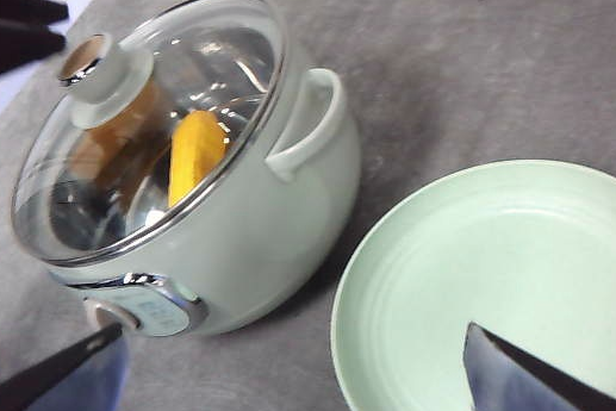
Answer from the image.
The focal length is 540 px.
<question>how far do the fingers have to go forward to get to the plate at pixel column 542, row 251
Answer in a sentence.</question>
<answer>The plate at pixel column 542, row 251 lies ahead of the gripper tips, along the gripper axis, by 7.3in.</answer>
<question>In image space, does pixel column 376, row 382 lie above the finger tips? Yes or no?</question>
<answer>No.</answer>
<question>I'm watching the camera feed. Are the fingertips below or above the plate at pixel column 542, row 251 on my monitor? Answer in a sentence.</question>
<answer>The fingertips appear below the plate at pixel column 542, row 251 in the camera image.</answer>
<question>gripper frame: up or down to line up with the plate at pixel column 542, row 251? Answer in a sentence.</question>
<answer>To aim directly at the plate at pixel column 542, row 251, the end effector must shift, in its own frame, down.</answer>
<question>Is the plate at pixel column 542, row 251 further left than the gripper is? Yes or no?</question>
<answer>No.</answer>
